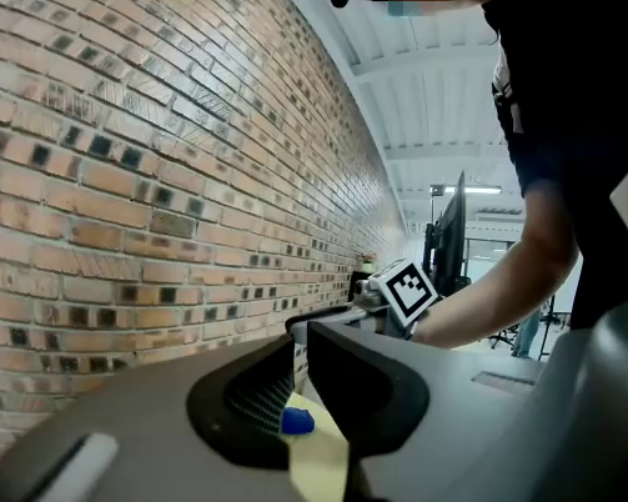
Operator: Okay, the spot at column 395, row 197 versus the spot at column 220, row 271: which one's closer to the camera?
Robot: The spot at column 220, row 271 is in front.
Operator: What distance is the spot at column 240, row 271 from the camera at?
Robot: I'd estimate 61.0 cm.
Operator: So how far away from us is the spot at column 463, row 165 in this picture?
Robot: Close to 263.5 cm.
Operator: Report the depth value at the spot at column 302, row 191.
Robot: Its depth is about 86.5 cm.
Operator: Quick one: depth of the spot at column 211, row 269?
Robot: Maybe 51.6 cm.
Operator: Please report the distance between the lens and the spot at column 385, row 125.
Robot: The camera is 222.4 cm from the spot at column 385, row 125.
